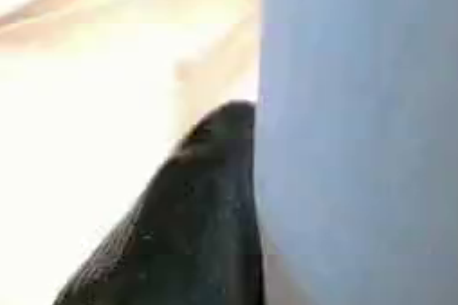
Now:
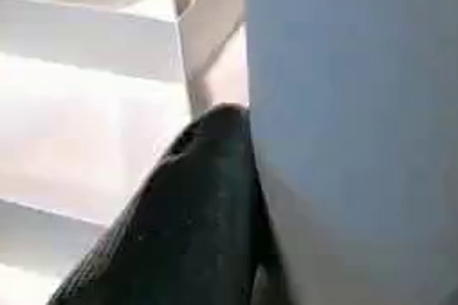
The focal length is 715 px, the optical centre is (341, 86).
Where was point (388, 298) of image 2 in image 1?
moved
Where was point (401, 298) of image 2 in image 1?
moved
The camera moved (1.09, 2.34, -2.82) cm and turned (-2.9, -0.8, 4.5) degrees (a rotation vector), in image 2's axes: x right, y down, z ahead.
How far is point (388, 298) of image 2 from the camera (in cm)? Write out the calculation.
Match in image 1: it moved, so can't triangulate
Depth ≈ 6.8 cm
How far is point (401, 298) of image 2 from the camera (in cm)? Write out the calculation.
Match in image 1: it moved, so can't triangulate
Depth ≈ 6.8 cm
